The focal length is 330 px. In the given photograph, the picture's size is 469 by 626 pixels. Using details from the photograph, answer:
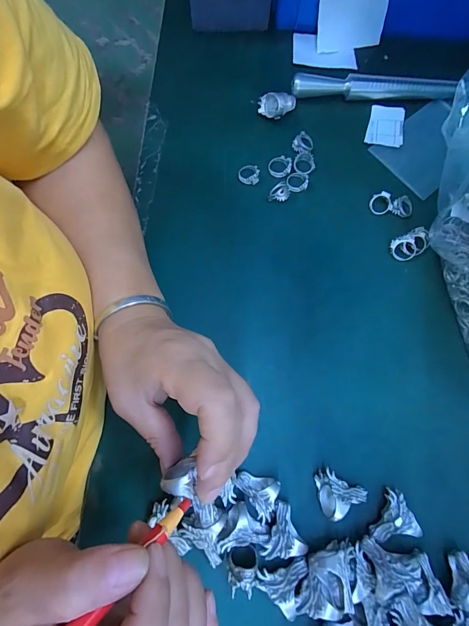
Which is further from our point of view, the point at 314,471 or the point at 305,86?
the point at 305,86

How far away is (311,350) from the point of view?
11.68 inches

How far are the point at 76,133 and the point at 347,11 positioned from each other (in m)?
0.338

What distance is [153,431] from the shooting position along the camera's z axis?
19.3 centimetres

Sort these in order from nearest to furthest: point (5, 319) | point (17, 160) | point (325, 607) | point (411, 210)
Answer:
point (5, 319) → point (17, 160) → point (325, 607) → point (411, 210)

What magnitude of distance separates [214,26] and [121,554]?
50.8 centimetres

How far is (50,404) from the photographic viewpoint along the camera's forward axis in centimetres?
19.1

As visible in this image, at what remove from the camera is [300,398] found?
290 millimetres

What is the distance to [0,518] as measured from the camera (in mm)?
165

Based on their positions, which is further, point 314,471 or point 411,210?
point 411,210

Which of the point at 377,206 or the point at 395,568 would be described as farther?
the point at 377,206

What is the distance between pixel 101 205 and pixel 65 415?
0.476 feet

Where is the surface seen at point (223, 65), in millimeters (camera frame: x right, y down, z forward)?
(-13, -290, 383)

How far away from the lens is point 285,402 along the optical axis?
0.948 feet

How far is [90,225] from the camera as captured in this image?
0.227 metres

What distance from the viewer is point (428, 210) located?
0.330 meters

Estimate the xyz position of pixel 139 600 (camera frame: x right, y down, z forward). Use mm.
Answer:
(-38, 114, 129)

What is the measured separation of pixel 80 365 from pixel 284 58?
1.293ft

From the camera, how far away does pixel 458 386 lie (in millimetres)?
291

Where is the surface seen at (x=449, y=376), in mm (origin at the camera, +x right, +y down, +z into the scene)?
(192, 57, 292)

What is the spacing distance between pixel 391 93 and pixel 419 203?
0.131 metres

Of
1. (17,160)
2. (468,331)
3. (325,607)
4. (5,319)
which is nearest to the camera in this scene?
(5,319)

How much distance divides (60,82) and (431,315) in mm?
341
